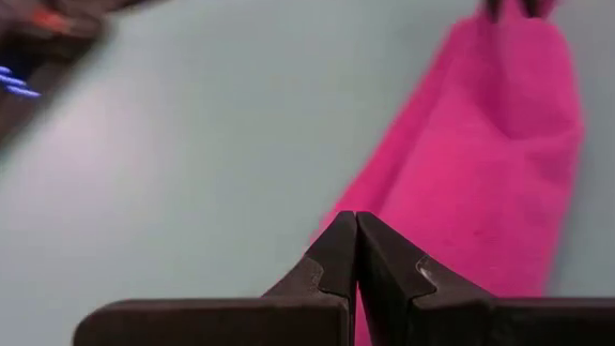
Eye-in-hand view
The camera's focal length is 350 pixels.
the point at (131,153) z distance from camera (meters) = 0.315
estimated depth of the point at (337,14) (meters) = 0.337
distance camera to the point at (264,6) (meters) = 0.426
